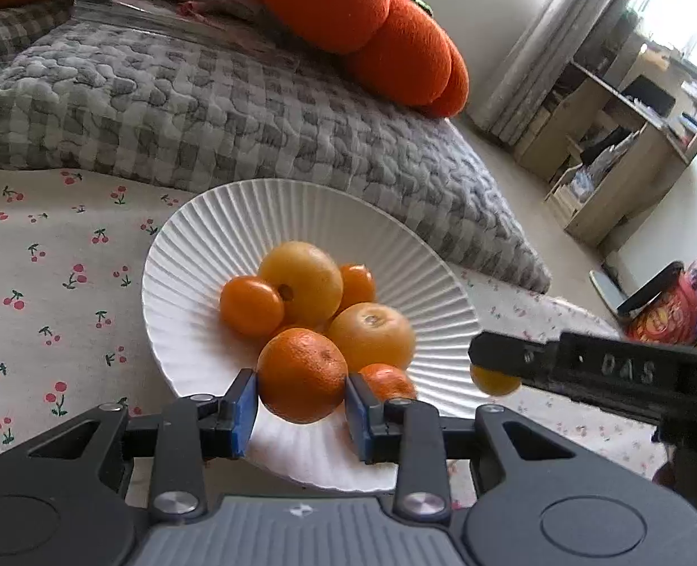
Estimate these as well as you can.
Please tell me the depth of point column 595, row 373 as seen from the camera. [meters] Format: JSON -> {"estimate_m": 0.120}
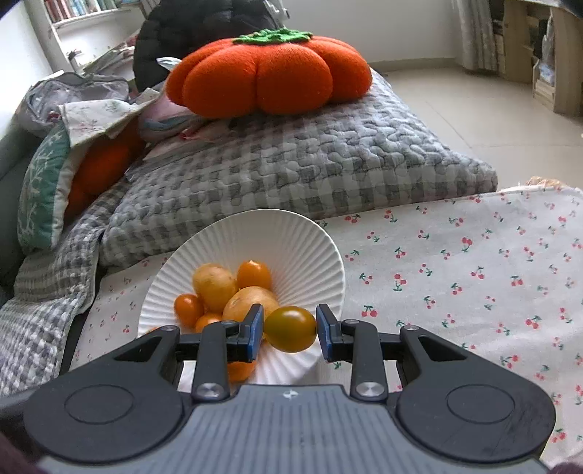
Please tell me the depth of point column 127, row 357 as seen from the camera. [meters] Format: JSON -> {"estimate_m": 0.069}
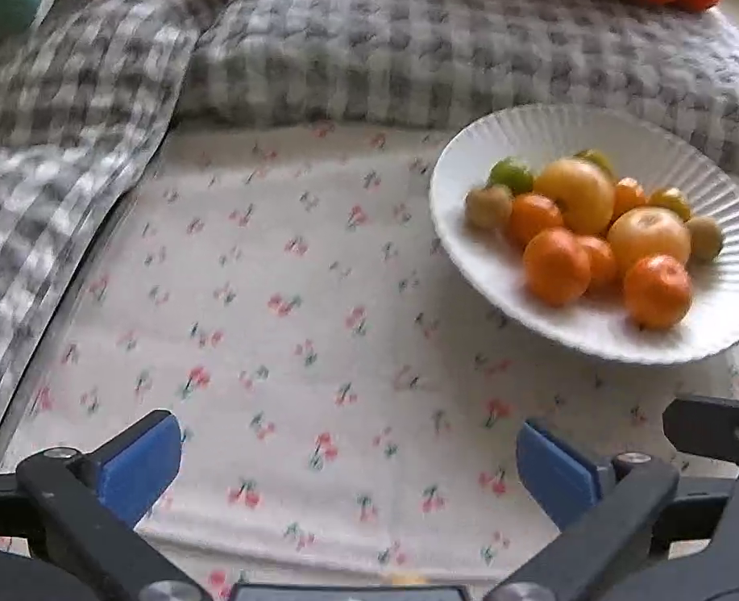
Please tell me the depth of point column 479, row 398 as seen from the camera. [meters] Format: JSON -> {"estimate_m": 0.296}
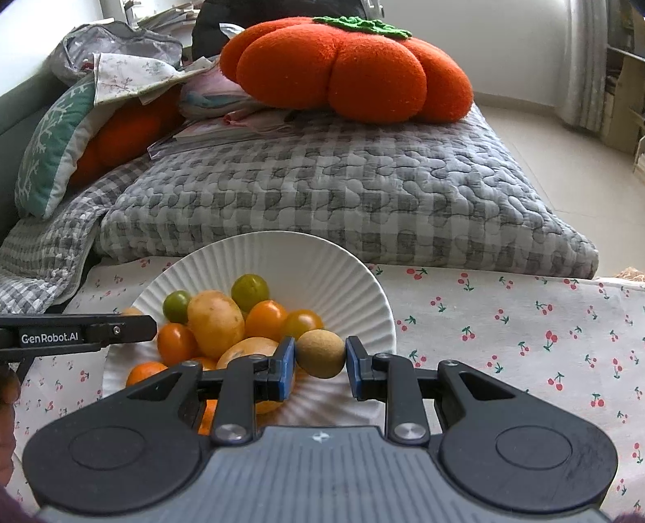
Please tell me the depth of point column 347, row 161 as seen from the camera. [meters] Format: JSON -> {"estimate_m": 0.279}
